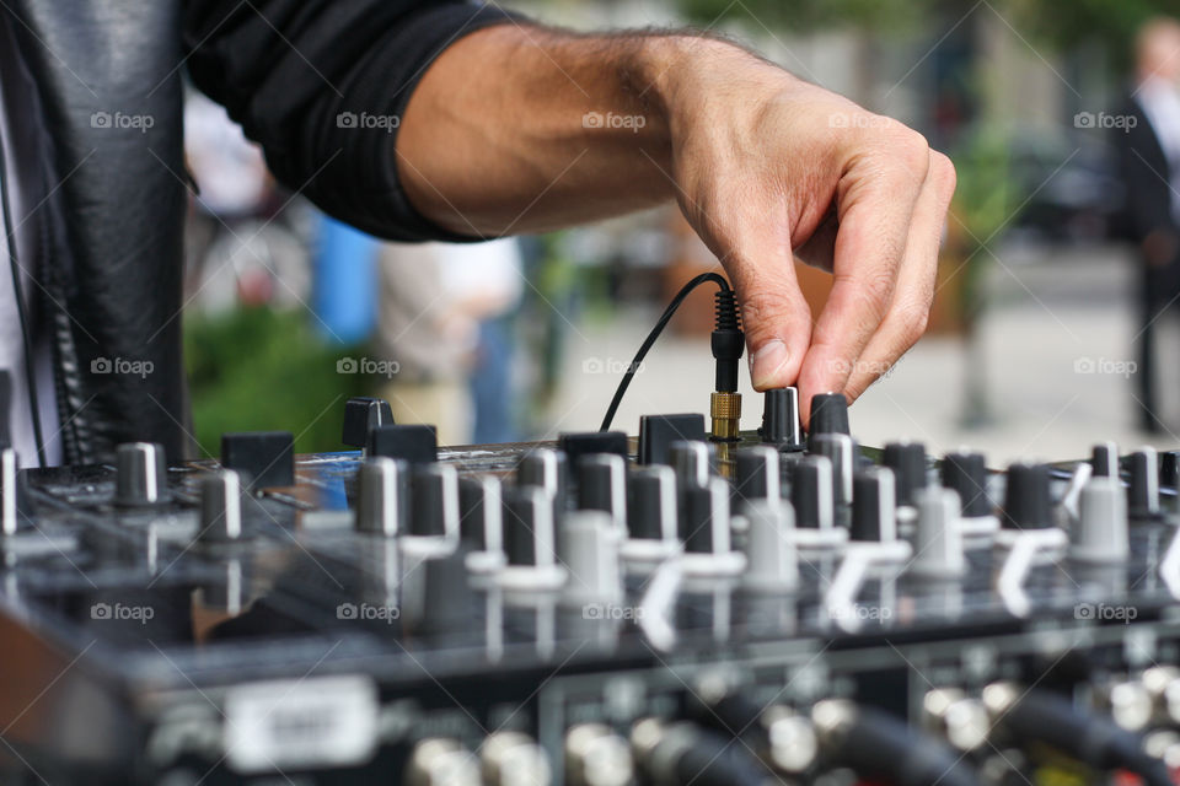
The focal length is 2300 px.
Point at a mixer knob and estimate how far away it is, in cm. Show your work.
Pixel: (530, 540)
Edges: (526, 485), (534, 588)
Size in pixels = sqrt((534 - 526)^2 + (588 - 485)^2) = 103 px
Actual size ≈ 2.2 cm
Depth = focal length * actual size / size in pixels = 2300 * 2.2 / 103 = 49.1 cm
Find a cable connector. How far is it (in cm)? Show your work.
Pixel: (727, 366)
Edges: (725, 441), (727, 287)
Size in pixels = sqrt((727 - 725)^2 + (441 - 287)^2) = 154 px
Actual size ≈ 4.6 cm
Depth = focal length * actual size / size in pixels = 2300 * 4.6 / 154 = 68.7 cm
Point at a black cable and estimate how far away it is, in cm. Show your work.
Pixel: (655, 337)
Edges: (599, 430), (707, 273)
Size in pixels = sqrt((707 - 599)^2 + (430 - 273)^2) = 191 px
Actual size ≈ 5.8 cm
Depth = focal length * actual size / size in pixels = 2300 * 5.8 / 191 = 69.8 cm
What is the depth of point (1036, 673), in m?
0.476
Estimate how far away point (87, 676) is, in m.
0.442
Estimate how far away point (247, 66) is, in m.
0.783
